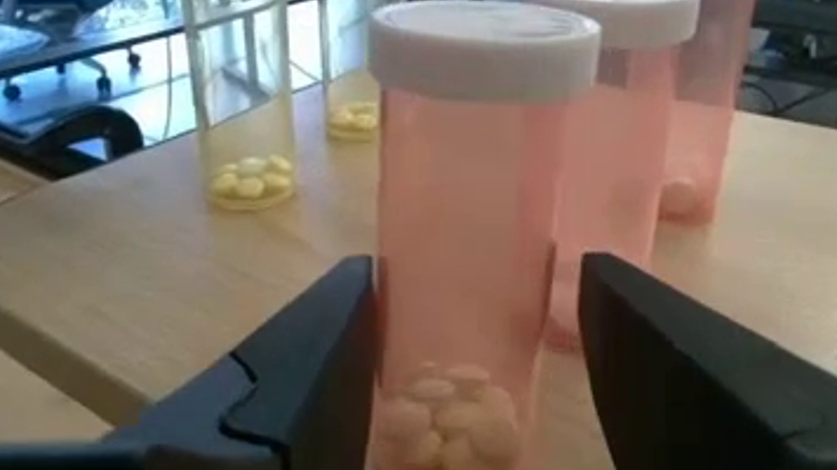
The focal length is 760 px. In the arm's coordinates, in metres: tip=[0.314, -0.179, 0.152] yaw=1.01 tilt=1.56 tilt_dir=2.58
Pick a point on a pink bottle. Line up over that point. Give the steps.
Pink bottle: at (469, 283)
Going straight down, the gripper lands at: (488, 423)
Offset right in the image: about -0.003 m
Offset up in the image: about -0.017 m, ignoring height (the point only appears above the landing spot because of the viewpoint)
Image right, in the arm's axes = (cos(yaw), sin(yaw)) = (cos(1.01), sin(1.01)) = (0.532, 0.847)
Image up, in the arm's axes = (-sin(yaw), cos(yaw)) = (-0.847, 0.532)
Move = offset right * image right + offset up * image up = -0.003 * (0.532, 0.847) + (-0.017) * (-0.847, 0.532) = (0.013, -0.012) m
New position = tip + move = (0.314, -0.179) + (0.013, -0.012) = (0.327, -0.191) m
Distance to move = sqrt(0.013^2 + (-0.012)^2) = 0.018 m
Lined up to begin with (within 0.02 m)? 0.018 < 0.02, so yes
